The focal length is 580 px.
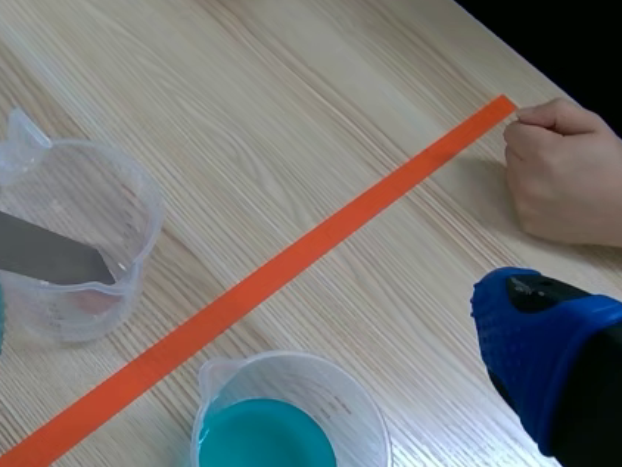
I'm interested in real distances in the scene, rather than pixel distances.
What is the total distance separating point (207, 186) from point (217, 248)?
51 millimetres

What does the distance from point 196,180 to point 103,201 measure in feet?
0.218

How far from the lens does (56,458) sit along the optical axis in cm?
30.4

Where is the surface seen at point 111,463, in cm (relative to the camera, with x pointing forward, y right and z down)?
(30.9, -11.1, 12.8)

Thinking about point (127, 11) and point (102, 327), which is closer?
point (102, 327)

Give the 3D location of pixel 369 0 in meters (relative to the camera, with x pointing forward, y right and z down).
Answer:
(0.562, 0.055, -0.219)

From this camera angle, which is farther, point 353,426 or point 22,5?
point 22,5

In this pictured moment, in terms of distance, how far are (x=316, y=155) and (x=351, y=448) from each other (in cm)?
23.2

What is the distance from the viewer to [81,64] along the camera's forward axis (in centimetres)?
44.7

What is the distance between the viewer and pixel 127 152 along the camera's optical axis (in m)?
0.416

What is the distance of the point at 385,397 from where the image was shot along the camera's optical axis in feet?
1.200

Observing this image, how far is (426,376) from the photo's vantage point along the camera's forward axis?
1.246ft

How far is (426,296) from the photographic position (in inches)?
16.18

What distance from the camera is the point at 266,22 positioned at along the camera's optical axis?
51.7cm

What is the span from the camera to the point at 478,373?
389 millimetres

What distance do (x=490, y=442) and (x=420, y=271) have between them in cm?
12.6

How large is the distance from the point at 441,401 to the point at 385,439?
10.1 cm

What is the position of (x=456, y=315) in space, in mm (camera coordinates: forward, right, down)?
(408, 103, 59)

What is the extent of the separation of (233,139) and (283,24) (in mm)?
141

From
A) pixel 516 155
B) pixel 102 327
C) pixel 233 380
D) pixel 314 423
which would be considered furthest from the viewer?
pixel 516 155

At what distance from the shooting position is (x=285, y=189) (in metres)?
0.431

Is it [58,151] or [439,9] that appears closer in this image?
[58,151]

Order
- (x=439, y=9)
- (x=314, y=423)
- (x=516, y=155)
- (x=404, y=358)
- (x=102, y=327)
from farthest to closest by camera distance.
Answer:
1. (x=439, y=9)
2. (x=516, y=155)
3. (x=404, y=358)
4. (x=102, y=327)
5. (x=314, y=423)
